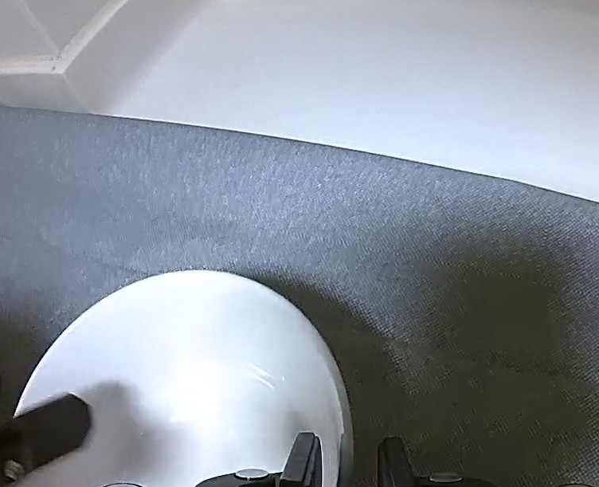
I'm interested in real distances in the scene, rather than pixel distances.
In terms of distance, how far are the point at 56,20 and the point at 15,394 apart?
0.706 feet

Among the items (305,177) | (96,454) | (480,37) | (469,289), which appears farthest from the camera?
(480,37)

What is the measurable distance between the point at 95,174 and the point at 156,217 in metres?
0.060

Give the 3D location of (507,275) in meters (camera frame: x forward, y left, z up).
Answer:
(0.218, -0.079, -0.011)

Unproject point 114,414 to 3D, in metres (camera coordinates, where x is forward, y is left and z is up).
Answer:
(0.182, 0.061, -0.054)

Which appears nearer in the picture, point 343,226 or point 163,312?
point 163,312

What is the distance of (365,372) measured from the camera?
0.215m

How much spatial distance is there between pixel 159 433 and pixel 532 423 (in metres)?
0.124

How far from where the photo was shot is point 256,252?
0.854 feet

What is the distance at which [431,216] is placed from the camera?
0.242 meters

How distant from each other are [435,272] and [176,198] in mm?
135

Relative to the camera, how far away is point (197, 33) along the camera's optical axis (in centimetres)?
39.6

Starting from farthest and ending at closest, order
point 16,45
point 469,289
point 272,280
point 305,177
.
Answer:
point 16,45 > point 305,177 > point 272,280 > point 469,289

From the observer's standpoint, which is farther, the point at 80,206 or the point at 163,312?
the point at 80,206

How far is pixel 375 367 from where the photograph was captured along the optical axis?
215mm

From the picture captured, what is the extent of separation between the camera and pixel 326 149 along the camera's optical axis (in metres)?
0.279

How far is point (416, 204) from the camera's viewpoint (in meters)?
0.247

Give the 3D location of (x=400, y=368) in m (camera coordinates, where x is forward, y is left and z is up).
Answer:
(0.212, -0.036, -0.045)

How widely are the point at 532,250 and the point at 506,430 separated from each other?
0.072 m

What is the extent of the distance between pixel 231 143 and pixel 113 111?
0.114 meters

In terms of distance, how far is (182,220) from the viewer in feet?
0.933

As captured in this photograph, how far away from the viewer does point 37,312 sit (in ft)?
0.943
